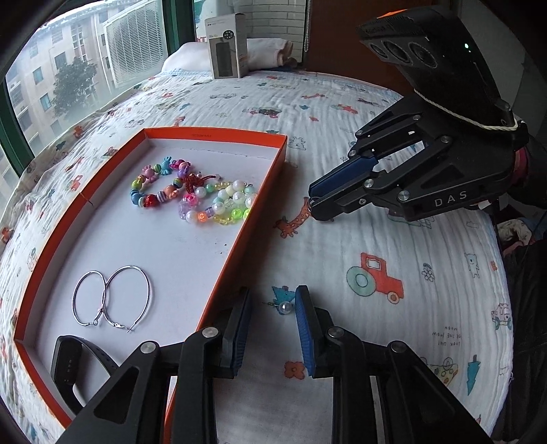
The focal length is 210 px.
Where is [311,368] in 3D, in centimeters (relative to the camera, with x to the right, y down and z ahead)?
(1.5, 5.1, 7.0)

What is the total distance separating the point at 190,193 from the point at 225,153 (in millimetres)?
70

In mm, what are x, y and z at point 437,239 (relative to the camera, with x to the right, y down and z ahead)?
(153, 1, 153)

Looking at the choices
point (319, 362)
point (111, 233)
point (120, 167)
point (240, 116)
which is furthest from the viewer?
point (240, 116)

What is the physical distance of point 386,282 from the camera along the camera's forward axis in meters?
0.135

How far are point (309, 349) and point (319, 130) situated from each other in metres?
0.254

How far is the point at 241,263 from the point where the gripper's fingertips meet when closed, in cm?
3.1

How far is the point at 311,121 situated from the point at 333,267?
0.220 metres

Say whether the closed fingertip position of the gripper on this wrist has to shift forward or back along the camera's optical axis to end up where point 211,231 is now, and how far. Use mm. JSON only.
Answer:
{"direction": "forward", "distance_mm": 27}

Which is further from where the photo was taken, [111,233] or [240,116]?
[240,116]

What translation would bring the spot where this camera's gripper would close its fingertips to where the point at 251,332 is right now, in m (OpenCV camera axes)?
(-0.014, 0.023, -0.012)

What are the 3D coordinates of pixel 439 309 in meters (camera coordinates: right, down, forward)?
(0.128, 0.056, 0.119)

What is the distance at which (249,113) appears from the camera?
10.74 inches

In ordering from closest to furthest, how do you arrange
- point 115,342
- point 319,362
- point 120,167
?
point 319,362, point 115,342, point 120,167

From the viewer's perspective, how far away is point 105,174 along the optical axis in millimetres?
173

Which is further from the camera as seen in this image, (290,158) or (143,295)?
(290,158)

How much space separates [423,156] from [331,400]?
0.508ft

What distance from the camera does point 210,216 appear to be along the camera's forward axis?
157 mm

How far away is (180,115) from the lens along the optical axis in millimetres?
282

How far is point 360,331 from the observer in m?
0.117

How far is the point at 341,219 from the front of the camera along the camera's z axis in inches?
6.52

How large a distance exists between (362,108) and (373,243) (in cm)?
29.0

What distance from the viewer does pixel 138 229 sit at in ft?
0.515

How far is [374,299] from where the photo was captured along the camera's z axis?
0.129 meters

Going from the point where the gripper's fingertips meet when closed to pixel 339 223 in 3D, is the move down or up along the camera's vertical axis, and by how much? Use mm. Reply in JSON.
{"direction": "up", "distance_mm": 46}

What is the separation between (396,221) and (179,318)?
7.46 inches
